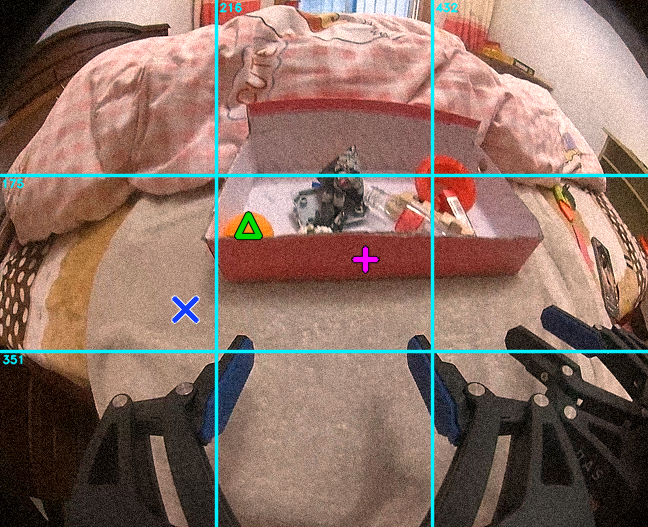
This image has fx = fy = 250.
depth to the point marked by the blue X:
0.171 meters
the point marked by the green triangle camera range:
0.172 meters
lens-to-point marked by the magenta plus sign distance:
0.169 meters
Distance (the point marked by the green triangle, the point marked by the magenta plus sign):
0.087 meters
